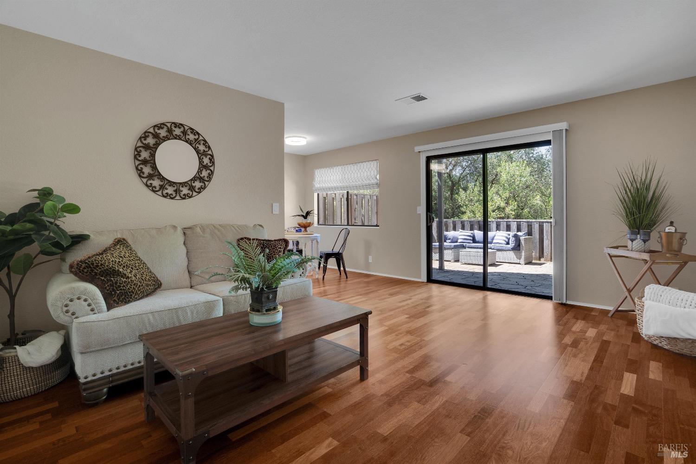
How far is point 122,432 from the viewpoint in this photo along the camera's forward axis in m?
1.74

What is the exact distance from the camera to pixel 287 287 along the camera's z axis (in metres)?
3.03

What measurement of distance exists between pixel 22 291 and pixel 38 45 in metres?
1.85

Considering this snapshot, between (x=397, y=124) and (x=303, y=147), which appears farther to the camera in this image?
(x=303, y=147)

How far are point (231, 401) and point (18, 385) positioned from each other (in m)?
1.44

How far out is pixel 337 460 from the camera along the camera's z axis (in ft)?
5.02

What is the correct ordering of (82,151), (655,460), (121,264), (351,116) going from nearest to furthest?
(655,460) < (121,264) < (82,151) < (351,116)

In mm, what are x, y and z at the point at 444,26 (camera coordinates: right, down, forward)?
(704, -1501, 2506)

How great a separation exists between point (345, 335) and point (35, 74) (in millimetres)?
3206

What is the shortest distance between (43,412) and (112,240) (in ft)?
3.92

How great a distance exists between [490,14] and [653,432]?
8.65 feet

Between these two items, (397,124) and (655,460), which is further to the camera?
(397,124)

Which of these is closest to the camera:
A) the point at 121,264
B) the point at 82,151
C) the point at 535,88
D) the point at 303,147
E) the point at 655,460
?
the point at 655,460

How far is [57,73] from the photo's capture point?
2.68 meters

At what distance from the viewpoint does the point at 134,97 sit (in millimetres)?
3053

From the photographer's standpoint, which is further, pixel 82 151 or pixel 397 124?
pixel 397 124

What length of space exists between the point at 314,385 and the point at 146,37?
2818 millimetres

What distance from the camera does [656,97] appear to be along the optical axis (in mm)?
3555

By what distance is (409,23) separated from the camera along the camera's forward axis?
2467 millimetres

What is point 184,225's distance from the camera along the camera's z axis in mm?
3412

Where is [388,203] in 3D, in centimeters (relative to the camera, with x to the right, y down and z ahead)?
(72, -49, 604)

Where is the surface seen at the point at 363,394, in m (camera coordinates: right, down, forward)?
(0.09, 1.00, 2.11)

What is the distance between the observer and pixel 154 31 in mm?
2555
